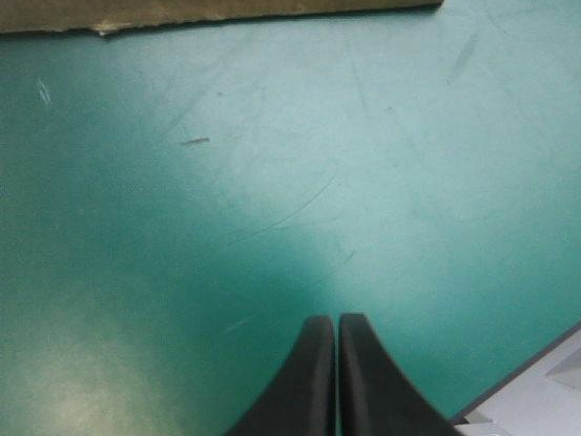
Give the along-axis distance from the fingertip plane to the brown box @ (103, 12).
About 9cm, forward only.
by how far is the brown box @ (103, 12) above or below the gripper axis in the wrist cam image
About 7cm up.
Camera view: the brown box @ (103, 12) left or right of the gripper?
Left, judging by the image.
